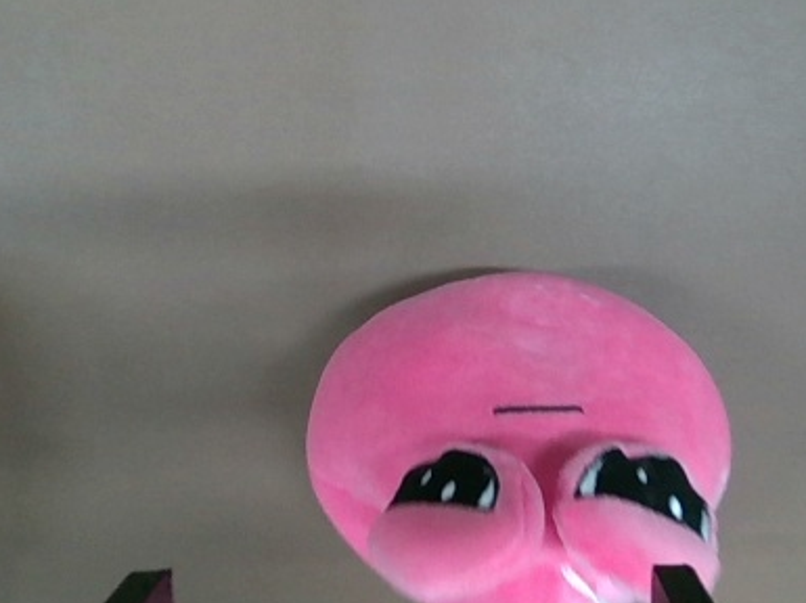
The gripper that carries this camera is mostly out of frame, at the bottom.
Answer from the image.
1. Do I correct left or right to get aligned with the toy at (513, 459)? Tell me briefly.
Right, no doubt.
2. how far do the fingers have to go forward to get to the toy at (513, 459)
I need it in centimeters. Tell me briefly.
12.6 cm or so.
